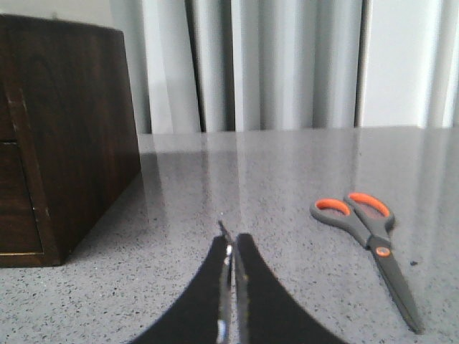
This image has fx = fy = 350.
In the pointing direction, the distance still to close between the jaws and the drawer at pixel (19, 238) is 164 millimeters.
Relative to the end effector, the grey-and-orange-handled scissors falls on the right.
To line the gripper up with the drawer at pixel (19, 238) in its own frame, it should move 179 millimeters left and 94 millimeters down.
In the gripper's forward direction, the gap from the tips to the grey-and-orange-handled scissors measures 187 millimeters.
